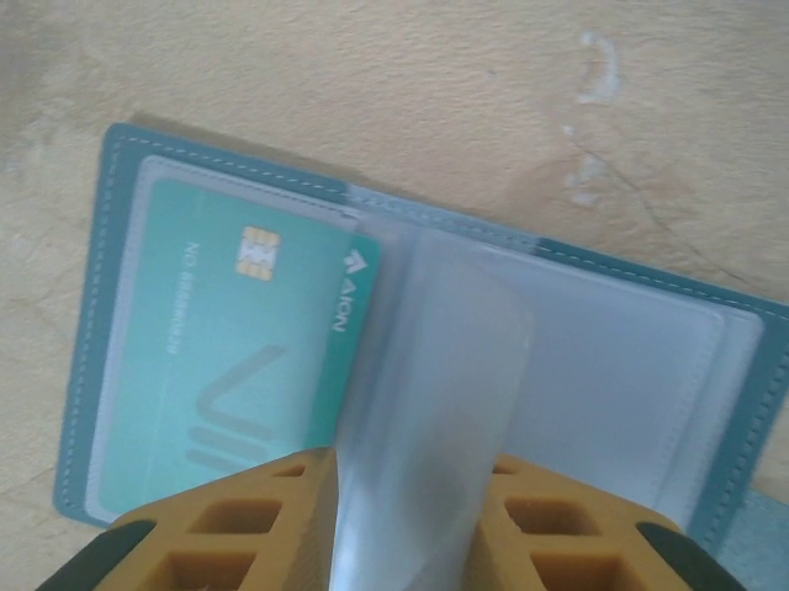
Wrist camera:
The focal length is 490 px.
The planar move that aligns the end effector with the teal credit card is 3.6 cm to the left and 1.6 cm up.
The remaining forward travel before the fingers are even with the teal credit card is 2.8 cm.
